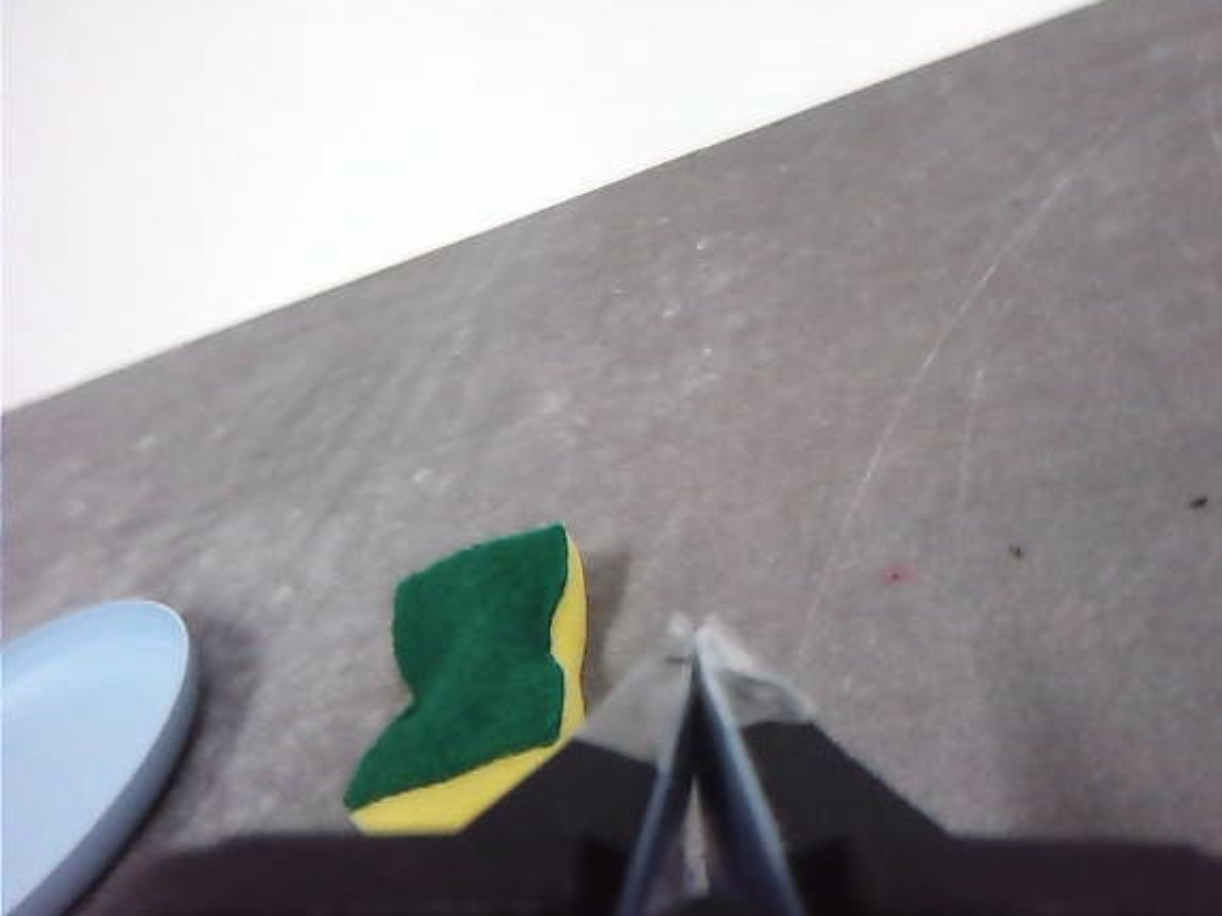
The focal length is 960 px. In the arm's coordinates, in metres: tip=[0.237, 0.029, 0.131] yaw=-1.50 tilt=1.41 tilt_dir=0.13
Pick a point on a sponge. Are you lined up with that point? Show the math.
Sponge: pixel (483, 679)
Spot straight below the gripper: below the picture
Error right in the picture ≈ -0.098 m
Error up in the picture ≈ 0.121 m
Picture right, in the arm's axes = (cos(yaw), sin(yaw)) = (cos(-1.50), sin(-1.50)) = (0.071, -0.997)
Picture up, in the arm's axes = (-sin(yaw), cos(yaw)) = (0.997, 0.071)
Move = error right * picture right + error up * picture up = -0.098 * (0.071, -0.997) + 0.121 * (0.997, 0.071) = (0.114, 0.106) m
Target = tip + move = (0.237, 0.029) + (0.114, 0.106) = (0.351, 0.135) m
Length of the move = sqrt(0.114^2 + 0.106^2) = 0.156 m
Lined up (within 0.02 m)? 0.156 >= 0.02, so no
